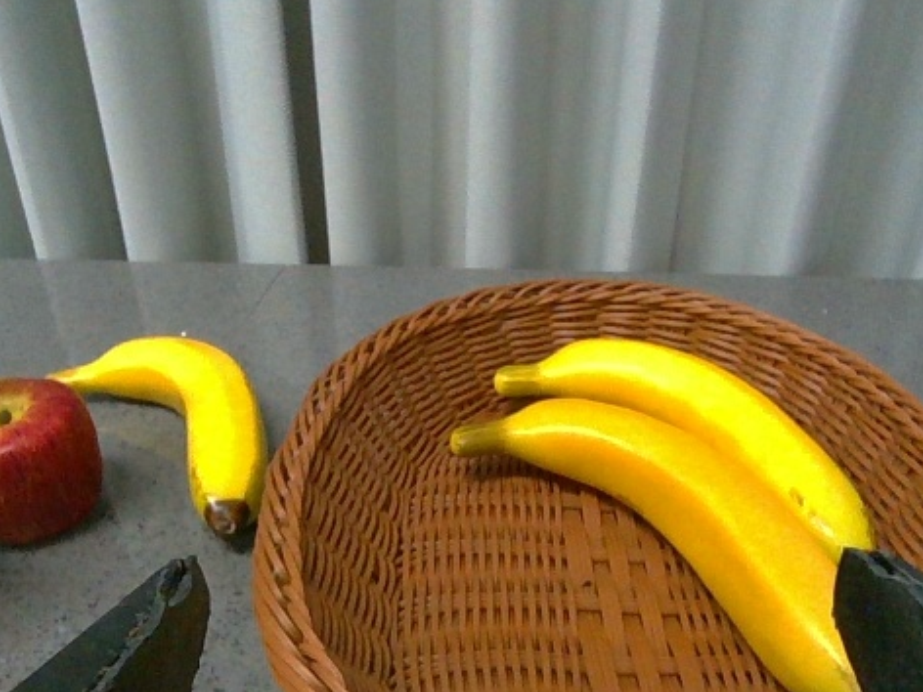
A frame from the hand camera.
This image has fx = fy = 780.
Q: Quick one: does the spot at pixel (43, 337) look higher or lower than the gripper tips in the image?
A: higher
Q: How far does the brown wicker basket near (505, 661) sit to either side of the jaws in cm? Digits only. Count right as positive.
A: +1.7
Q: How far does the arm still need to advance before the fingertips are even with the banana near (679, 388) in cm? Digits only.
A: 24.4
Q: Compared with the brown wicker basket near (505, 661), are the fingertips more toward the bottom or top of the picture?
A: top
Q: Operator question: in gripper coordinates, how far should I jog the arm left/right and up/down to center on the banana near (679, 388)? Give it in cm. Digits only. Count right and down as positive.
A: (+10.6, +11.0)
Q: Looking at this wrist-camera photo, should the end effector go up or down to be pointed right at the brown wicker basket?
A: down
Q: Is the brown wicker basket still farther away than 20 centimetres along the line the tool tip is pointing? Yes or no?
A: no
